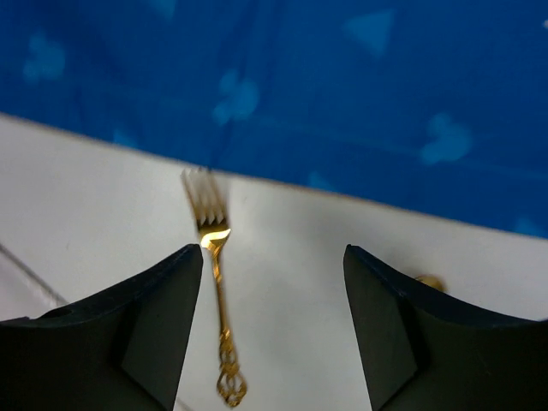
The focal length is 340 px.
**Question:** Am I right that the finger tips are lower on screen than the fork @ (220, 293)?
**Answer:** No.

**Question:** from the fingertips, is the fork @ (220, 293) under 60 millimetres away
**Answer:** No.

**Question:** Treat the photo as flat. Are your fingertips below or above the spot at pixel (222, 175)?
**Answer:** Below.

